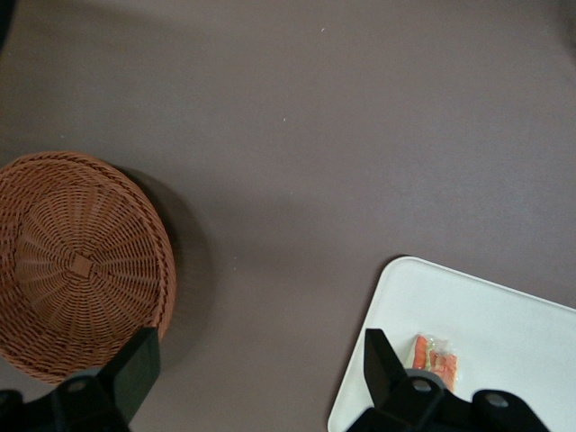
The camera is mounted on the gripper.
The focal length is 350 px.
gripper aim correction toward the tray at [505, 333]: 26.8 centimeters to the right and 12.1 centimeters down
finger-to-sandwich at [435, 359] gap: 32.0 centimeters
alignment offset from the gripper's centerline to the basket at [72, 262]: 27.5 centimeters to the left and 5.2 centimeters down
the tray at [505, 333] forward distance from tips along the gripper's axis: 22.8 centimeters
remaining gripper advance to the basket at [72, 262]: 29.3 centimeters
